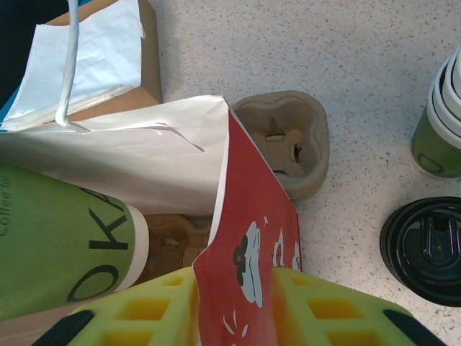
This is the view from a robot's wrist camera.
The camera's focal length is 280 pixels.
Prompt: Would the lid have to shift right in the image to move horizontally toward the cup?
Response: No.

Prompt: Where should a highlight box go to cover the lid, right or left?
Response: Right.

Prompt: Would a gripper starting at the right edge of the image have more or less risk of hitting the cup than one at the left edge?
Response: Less.

